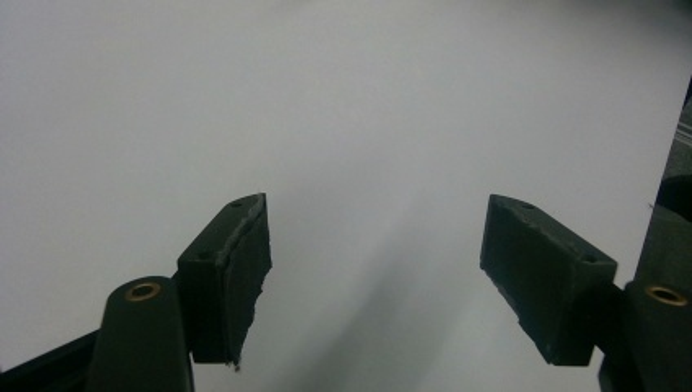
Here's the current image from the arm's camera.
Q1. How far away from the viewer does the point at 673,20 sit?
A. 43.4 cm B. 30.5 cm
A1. B. 30.5 cm

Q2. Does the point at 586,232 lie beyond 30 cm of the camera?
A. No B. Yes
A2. A. No

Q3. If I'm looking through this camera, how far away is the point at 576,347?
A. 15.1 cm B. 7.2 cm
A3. B. 7.2 cm

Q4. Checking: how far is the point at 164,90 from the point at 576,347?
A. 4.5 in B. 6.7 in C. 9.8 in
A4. C. 9.8 in

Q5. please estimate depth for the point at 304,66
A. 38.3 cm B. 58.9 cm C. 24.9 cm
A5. C. 24.9 cm

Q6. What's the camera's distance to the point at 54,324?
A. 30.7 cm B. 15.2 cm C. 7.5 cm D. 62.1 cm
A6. B. 15.2 cm

